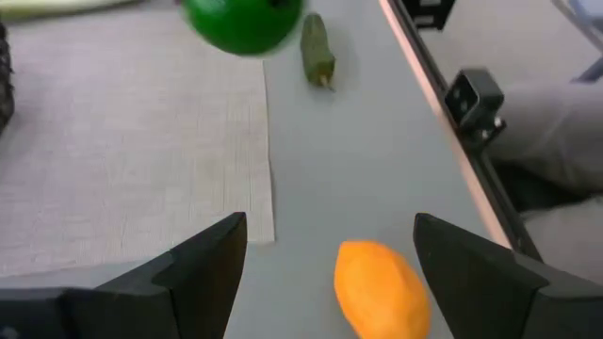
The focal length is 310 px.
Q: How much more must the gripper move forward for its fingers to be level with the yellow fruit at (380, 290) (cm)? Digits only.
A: 5.6
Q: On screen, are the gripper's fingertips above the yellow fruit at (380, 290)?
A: yes
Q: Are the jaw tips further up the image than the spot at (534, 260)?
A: yes
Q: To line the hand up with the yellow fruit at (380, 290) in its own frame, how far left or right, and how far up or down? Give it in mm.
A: 37 to the right and 78 down
